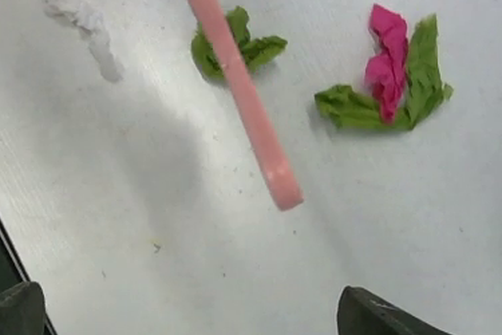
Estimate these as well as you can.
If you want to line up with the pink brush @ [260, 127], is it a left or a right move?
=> right
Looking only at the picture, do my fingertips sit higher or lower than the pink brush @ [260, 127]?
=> lower
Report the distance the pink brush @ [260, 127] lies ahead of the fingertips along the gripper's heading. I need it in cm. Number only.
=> 6.3
